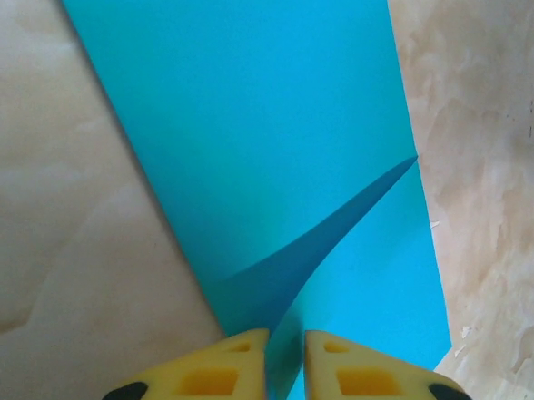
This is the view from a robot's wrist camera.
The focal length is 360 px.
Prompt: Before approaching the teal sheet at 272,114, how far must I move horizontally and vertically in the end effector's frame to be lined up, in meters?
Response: Left: 0.004 meters, up: 0.055 meters.

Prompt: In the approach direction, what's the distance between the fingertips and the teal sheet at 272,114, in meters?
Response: 0.029 meters.

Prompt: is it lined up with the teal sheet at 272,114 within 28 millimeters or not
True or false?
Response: False.

